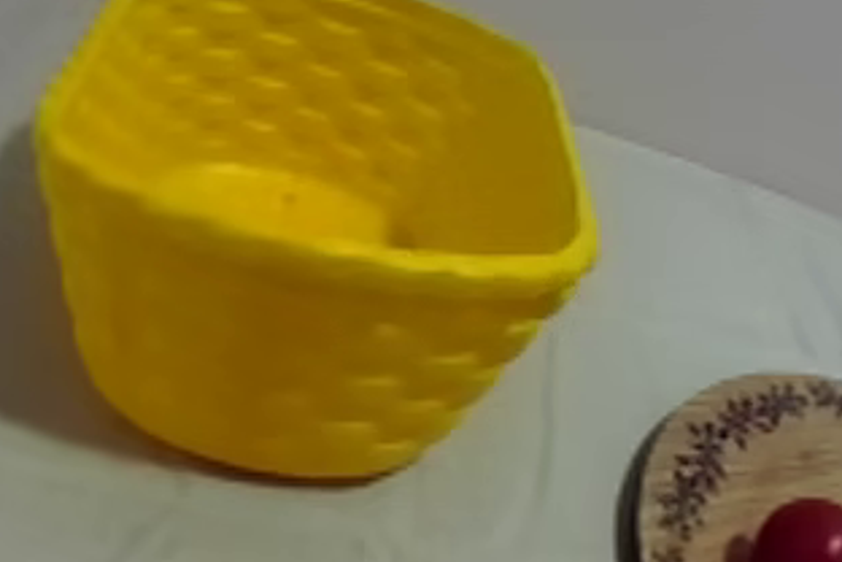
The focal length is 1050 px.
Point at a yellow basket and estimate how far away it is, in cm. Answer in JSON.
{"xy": [341, 303], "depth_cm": 31.4}
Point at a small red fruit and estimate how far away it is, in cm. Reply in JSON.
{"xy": [808, 560], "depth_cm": 38.3}
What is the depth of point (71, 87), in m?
0.34
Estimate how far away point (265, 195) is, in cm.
50.4
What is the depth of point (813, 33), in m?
0.64
